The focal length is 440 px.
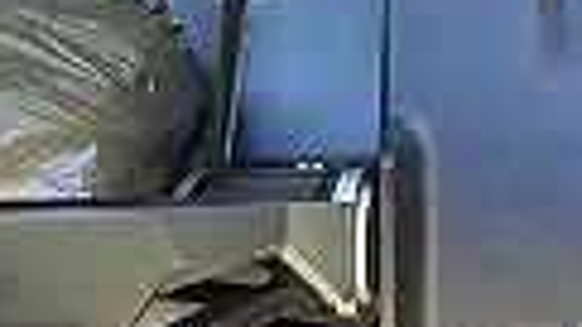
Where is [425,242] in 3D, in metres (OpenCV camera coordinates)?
(0.116, 0.069, 0.382)

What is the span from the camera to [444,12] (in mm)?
405

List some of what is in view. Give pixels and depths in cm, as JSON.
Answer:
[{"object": "dark plate", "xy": [526, 156], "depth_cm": 37.1}]

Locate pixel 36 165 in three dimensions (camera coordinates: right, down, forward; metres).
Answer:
(-0.184, 0.002, 0.304)

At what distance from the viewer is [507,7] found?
0.385m

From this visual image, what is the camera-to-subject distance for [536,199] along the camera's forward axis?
0.365 meters

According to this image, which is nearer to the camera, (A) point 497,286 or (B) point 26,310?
(B) point 26,310

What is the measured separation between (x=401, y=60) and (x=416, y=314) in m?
0.230

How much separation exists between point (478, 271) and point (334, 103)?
21.8 cm

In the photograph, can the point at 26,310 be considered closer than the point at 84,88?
Yes

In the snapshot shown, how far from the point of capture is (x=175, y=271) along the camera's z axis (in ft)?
0.585

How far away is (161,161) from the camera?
0.395 metres

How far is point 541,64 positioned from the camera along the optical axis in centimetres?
37.5

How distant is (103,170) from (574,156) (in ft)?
1.227

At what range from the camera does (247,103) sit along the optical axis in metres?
0.518

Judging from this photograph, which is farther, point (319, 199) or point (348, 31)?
point (348, 31)

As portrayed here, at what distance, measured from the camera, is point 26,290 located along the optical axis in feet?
0.434

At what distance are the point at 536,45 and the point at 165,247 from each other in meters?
0.353
